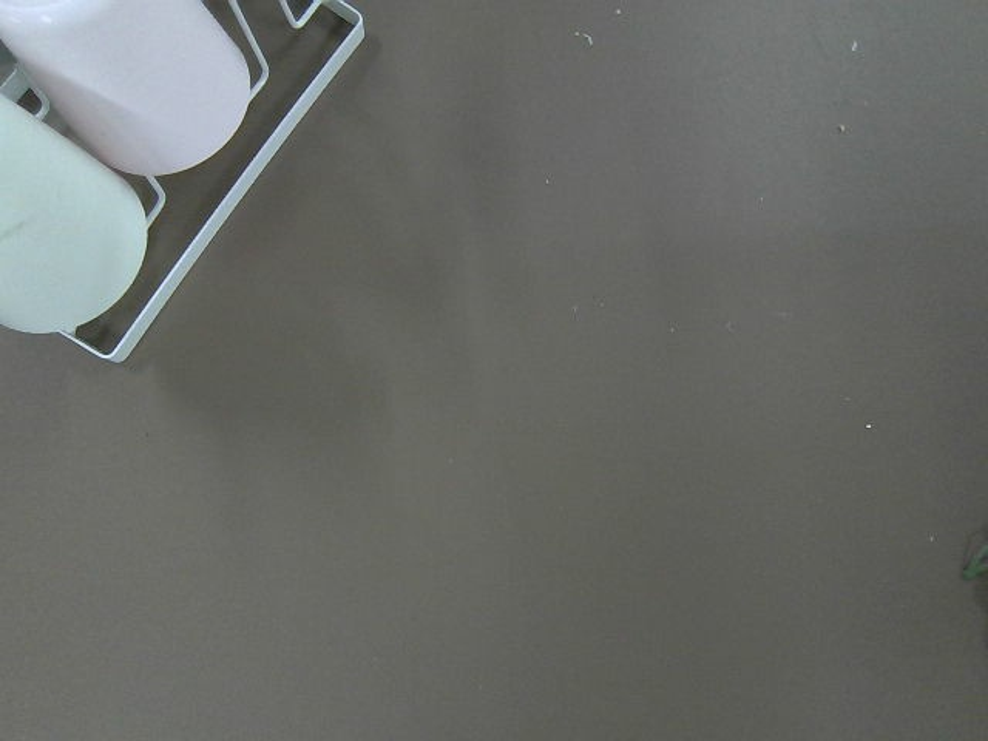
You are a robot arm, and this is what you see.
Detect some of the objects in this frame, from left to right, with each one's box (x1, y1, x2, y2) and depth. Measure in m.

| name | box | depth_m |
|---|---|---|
| white cup | [0, 0, 250, 174] | 0.260 |
| white cup | [0, 96, 147, 333] | 0.255 |

